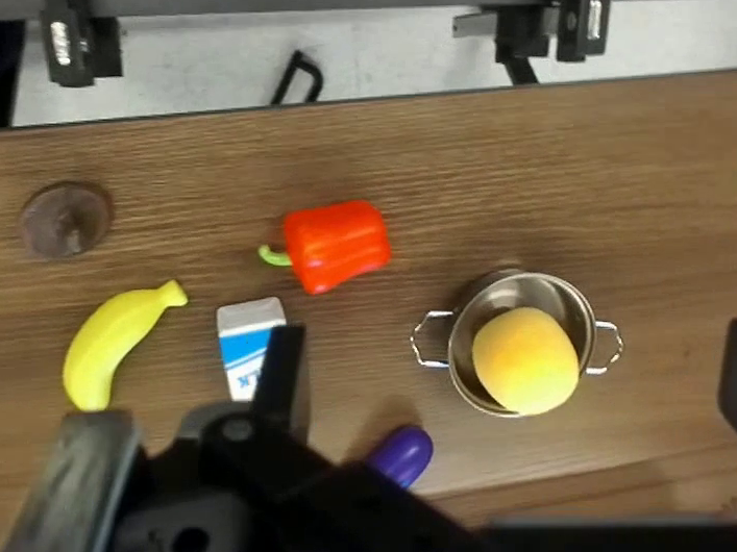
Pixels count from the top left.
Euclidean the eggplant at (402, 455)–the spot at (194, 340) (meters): 0.16
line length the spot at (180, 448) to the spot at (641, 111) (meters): 0.43
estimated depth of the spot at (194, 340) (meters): 0.48
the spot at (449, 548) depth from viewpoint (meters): 0.08
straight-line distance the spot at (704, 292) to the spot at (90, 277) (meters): 0.41
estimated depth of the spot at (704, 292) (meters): 0.53
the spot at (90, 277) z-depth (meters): 0.46
